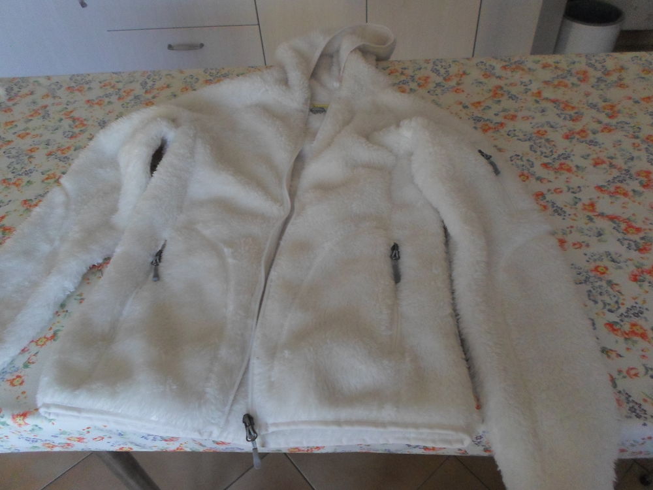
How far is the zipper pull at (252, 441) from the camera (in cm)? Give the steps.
Edges: (246, 413), (258, 468)
Real size ≈ 5.5 cm
Size in the image = √((258 - 246)² + (468 - 413)²) = 56 px
Focal length ≈ 470 px
Distance = focal length · real size / size in the image = 470 · 5.5 / 56 = 46.2 cm
